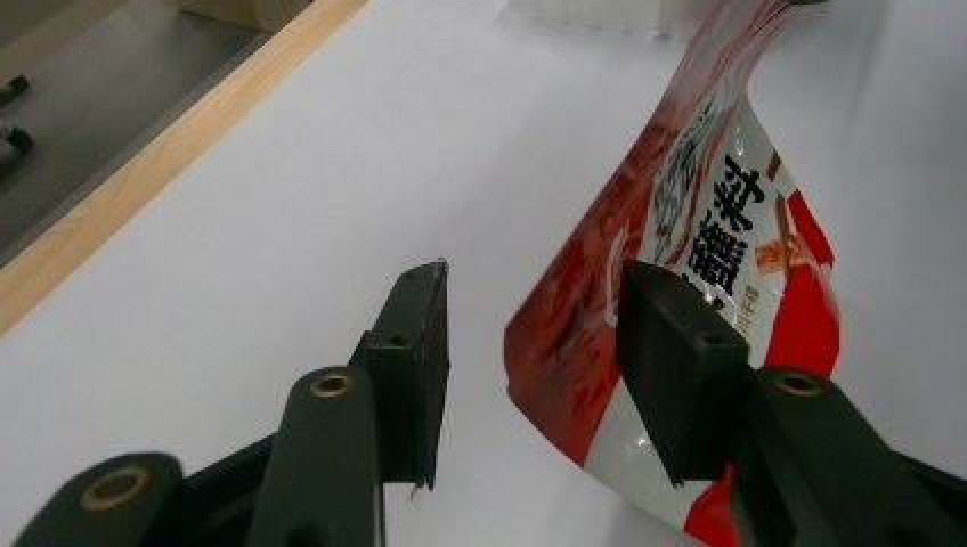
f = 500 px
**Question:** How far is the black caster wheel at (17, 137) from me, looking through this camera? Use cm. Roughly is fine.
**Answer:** 143

